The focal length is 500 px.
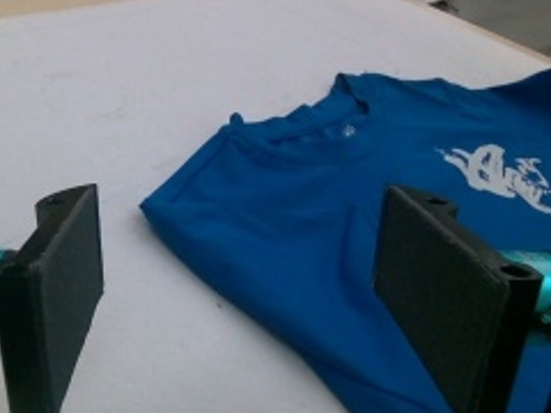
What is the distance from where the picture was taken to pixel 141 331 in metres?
0.182

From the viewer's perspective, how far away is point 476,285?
3.25 inches

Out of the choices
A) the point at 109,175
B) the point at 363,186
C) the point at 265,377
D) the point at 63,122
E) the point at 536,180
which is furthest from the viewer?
the point at 536,180

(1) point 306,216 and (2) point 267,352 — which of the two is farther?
(1) point 306,216

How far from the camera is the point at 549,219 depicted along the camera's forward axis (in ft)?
1.066

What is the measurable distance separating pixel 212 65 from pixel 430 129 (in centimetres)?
16.1

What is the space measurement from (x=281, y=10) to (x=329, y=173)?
0.271m

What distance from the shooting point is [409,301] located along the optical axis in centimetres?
10.1

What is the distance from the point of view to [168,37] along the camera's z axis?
0.385m

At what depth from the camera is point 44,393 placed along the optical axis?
0.073 meters

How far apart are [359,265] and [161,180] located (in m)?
0.105

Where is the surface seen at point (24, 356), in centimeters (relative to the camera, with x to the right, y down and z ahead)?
(-3.8, 2.3, 7.1)

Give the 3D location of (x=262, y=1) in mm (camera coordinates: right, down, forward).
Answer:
(-14, -205, 505)

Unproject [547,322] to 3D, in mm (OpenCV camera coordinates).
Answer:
(40, 18, 82)

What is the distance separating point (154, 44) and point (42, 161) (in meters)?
0.169

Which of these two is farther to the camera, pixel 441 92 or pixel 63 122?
pixel 441 92

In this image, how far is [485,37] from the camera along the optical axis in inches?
23.35

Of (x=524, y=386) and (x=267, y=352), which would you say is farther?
(x=524, y=386)

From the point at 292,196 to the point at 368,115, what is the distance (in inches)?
4.62

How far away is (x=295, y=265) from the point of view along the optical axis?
8.85 inches

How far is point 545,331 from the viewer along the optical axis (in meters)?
0.082

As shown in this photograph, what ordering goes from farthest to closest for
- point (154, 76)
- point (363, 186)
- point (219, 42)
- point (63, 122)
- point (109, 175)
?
point (219, 42) > point (154, 76) > point (363, 186) > point (63, 122) > point (109, 175)
